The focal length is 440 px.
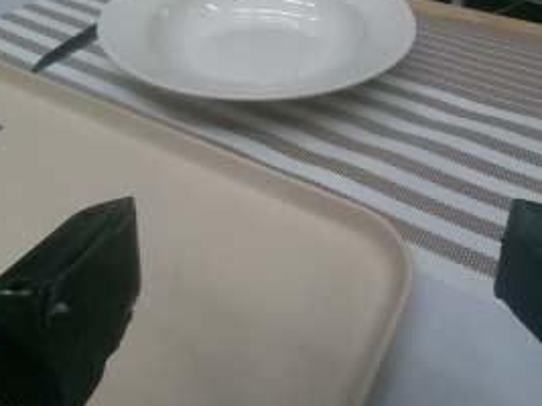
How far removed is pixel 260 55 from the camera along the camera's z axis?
0.315 metres

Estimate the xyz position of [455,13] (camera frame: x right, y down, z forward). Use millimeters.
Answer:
(180, -185, 426)

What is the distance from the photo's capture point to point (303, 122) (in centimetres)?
27.2

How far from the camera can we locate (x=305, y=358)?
17.0 centimetres

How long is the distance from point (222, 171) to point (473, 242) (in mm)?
131

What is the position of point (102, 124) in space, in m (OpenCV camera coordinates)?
(-0.101, -0.047, 0.264)

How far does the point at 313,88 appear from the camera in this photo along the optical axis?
241 mm

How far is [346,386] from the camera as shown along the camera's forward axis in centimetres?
16.2

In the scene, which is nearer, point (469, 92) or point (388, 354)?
point (388, 354)

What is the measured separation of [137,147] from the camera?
25.2cm

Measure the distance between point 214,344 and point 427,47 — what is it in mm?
282

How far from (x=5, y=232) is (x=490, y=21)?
1.423 feet

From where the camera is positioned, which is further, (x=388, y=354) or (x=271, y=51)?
(x=271, y=51)

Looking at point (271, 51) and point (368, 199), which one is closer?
point (368, 199)

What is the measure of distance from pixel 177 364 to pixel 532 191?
7.81 inches

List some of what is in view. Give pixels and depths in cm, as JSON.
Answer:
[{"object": "tray", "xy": [179, 291], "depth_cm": 19.0}]

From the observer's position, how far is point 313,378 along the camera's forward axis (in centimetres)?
16.5

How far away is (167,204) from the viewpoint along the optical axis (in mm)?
223
